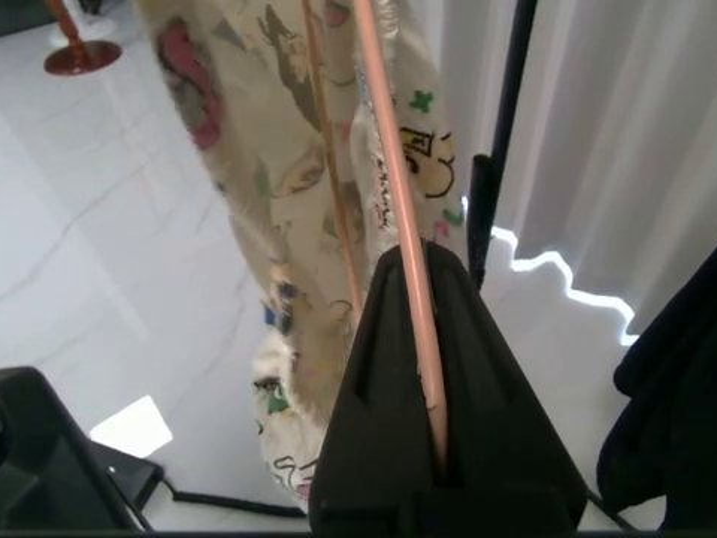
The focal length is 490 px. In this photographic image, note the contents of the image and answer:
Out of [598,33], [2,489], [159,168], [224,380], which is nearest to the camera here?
[2,489]

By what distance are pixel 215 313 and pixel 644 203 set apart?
1.159m

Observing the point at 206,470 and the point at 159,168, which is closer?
the point at 206,470

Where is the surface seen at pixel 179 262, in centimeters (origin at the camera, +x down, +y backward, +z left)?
(-2.1, -154.7, 56.1)

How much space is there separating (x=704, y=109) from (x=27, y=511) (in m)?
1.166

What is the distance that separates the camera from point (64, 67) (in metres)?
2.345

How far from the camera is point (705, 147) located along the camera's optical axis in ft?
3.011

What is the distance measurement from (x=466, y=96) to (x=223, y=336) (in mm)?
964

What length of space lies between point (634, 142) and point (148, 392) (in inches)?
51.95

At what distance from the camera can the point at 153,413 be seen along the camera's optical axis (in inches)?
48.64

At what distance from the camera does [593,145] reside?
1129 millimetres

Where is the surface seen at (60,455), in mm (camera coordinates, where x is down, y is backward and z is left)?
(159, -416, 253)

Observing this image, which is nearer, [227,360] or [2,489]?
[2,489]

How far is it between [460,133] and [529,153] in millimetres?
226

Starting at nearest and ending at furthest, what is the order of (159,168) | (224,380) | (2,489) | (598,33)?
(2,489) → (598,33) → (224,380) → (159,168)

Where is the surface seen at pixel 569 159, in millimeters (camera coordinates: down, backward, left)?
(-278, -1202, -538)

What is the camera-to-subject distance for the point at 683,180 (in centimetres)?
99.0

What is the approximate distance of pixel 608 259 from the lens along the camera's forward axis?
1.252 metres

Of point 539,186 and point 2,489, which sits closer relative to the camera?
point 2,489

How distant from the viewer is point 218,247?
5.188 ft

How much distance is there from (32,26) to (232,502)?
9.275ft

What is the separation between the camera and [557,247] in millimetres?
1392

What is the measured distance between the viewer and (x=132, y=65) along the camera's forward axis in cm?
234.7
